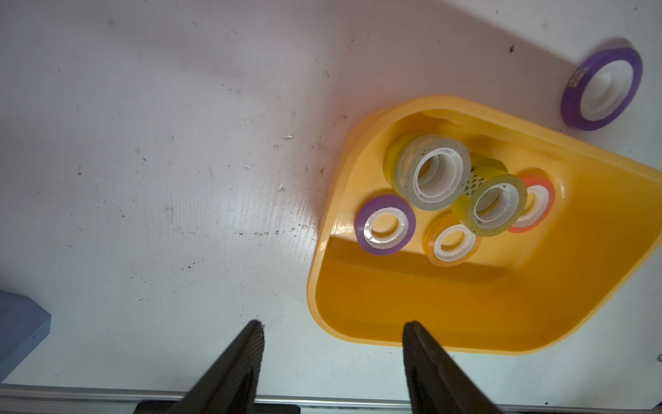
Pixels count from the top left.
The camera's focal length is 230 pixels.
The depth at the yellow-orange roll near x=451, y=240 is 22.4 cm.
In camera coordinates, the red-orange roll near x=537, y=205 has a depth of 21.3 cm.
In terms of distance to the camera, between the small purple roll near x=385, y=224 and the spot at x=475, y=262 the larger belongs to the spot at x=475, y=262.
